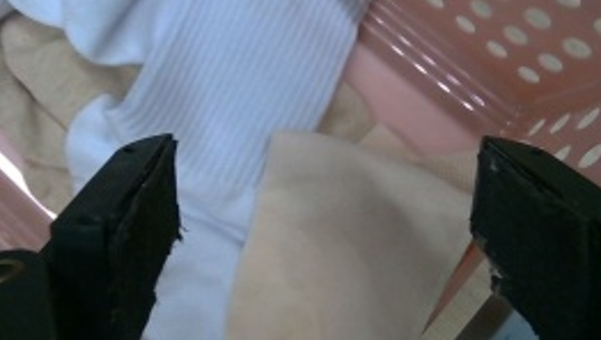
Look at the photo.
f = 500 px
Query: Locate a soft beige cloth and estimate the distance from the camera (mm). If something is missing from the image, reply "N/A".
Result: (336, 286), 176 millimetres
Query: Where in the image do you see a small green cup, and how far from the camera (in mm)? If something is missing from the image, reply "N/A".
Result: N/A
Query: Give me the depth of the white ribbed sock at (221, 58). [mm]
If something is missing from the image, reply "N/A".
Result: 185
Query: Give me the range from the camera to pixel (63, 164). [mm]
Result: 190
